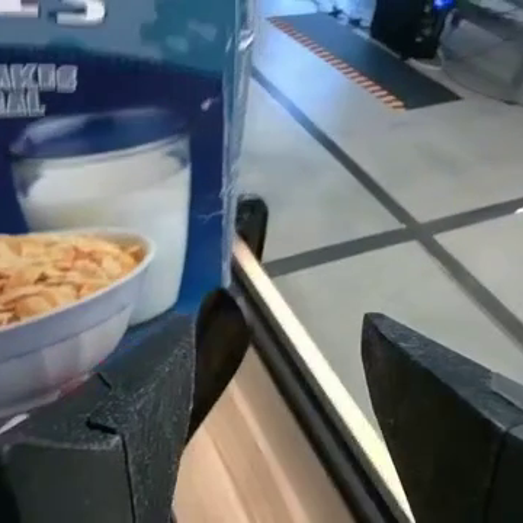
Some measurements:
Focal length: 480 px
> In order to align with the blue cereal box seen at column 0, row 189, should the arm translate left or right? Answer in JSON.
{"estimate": "left"}
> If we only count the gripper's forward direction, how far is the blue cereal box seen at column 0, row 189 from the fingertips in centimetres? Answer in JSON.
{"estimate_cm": 6.2}
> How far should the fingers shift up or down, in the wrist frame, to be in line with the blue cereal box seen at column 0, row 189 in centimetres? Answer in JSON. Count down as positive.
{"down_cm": -2.2}
